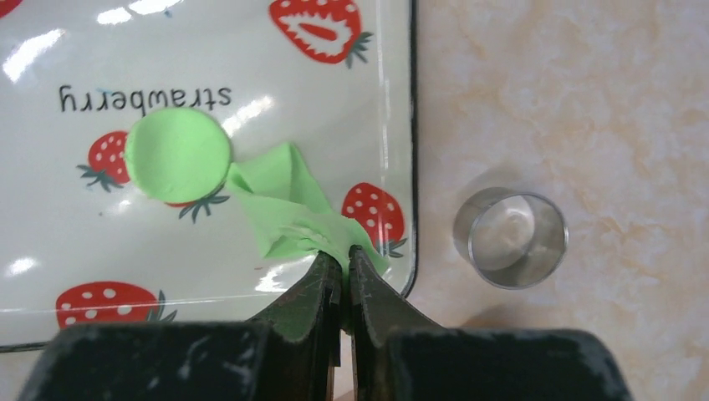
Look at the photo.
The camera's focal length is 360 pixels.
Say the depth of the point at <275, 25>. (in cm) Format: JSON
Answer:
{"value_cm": 23.8}
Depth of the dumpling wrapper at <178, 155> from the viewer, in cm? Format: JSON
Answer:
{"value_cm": 24.0}
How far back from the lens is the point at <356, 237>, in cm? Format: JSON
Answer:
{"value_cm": 14.7}
